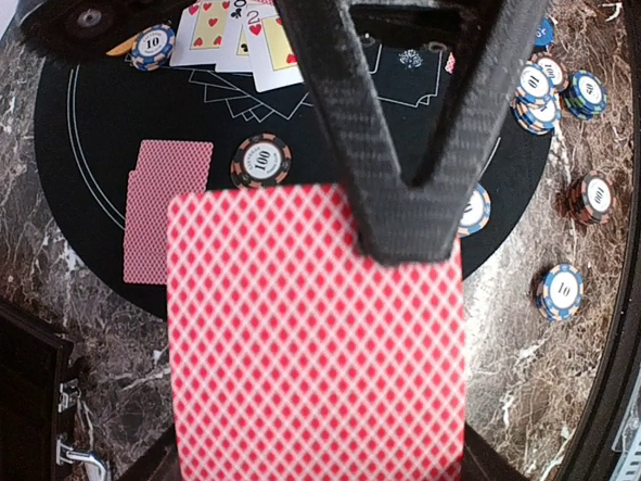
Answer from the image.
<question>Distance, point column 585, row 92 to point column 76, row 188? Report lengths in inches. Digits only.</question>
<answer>17.5</answer>
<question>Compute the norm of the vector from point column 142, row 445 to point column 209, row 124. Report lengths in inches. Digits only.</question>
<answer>10.5</answer>
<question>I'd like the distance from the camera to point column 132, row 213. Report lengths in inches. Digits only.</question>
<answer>10.3</answer>
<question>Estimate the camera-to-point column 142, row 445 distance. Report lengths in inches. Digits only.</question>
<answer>9.9</answer>
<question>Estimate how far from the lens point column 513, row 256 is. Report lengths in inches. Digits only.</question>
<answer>10.1</answer>
